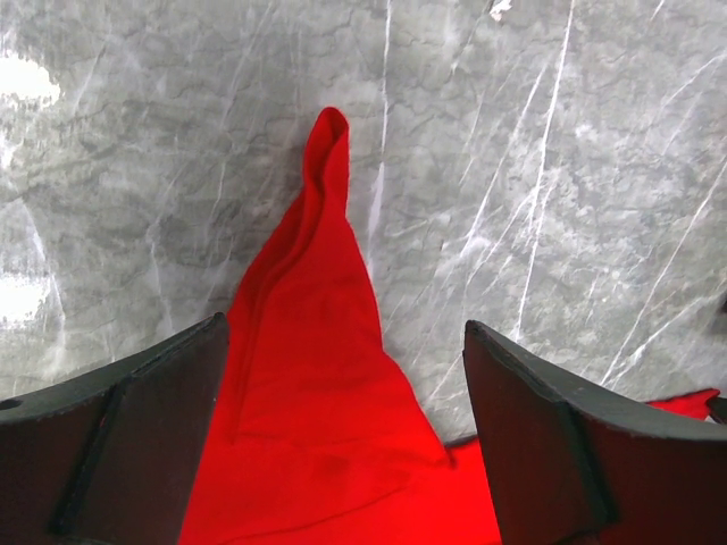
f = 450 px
Q: distance between the surface at (x=381, y=344) and the narrow point near (x=331, y=137)? Use centimetres. Just the number.
10.0
I want to know how far the narrow point near (x=331, y=137) is from the camera. Use centimetres. Just the number.
15.7
The surface at (x=673, y=480) nearer to the lens than the marble tabletop near (x=591, y=170)?
yes
Camera-to-surface at (x=381, y=344) range? Use centimetres. Just the number.
21.2
How much distance separates the camera from the surface at (x=283, y=494)? Use centimetres. Just the number.
22.6
I'm trying to figure out if the surface at (x=485, y=58) or the surface at (x=705, y=401) is closer to the camera. Which?
surface at (x=485, y=58)
Say how much deeper the surface at (x=436, y=369) sits than the surface at (x=515, y=118). Use centimetres. Just the number.
3.6
